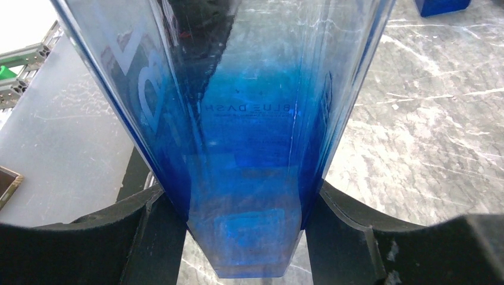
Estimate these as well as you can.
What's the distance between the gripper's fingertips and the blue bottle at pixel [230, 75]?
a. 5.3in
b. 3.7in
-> b
